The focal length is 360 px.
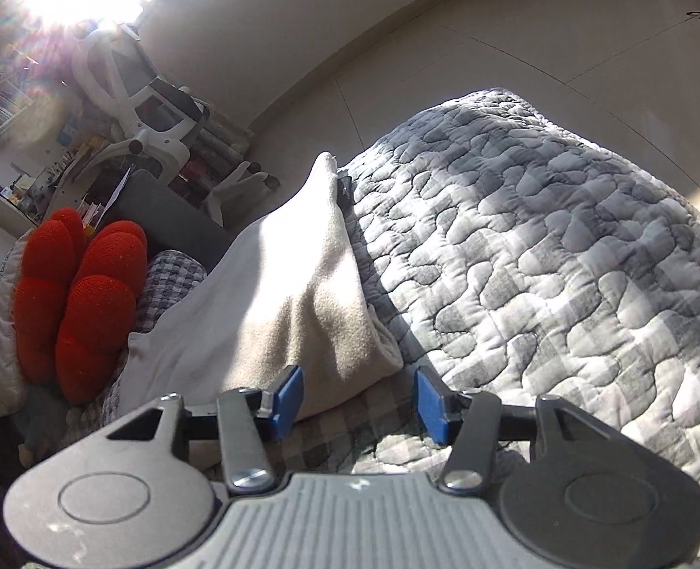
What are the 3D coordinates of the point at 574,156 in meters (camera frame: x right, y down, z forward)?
(0.131, -0.075, 0.172)

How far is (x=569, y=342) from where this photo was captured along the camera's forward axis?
0.405 ft

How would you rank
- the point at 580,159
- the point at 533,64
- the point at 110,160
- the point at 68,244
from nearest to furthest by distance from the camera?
1. the point at 580,159
2. the point at 68,244
3. the point at 533,64
4. the point at 110,160

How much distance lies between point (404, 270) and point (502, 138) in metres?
0.115

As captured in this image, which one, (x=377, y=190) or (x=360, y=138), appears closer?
(x=377, y=190)

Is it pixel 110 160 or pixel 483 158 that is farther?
pixel 110 160

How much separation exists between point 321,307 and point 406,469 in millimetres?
92

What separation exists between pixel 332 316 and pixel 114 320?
47.8 cm

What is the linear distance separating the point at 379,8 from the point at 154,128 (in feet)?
4.526

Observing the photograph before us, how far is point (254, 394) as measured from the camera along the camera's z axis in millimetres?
99

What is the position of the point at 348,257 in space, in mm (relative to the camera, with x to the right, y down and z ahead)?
(-1, -15, 209)

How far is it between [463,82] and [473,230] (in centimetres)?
116.8

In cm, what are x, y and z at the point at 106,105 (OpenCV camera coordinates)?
(-81.4, -59.5, 89.5)

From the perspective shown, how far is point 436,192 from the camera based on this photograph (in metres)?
0.219

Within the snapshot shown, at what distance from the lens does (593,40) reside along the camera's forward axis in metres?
0.785

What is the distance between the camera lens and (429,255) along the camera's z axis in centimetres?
19.5

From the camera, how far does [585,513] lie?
4.1 cm

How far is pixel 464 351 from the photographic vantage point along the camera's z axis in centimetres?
15.2

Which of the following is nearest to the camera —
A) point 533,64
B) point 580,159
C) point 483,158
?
point 580,159

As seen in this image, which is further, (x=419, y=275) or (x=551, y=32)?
(x=551, y=32)

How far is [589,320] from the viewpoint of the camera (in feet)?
0.401

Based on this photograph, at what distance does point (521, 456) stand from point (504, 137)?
0.197m

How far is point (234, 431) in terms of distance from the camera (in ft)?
0.246
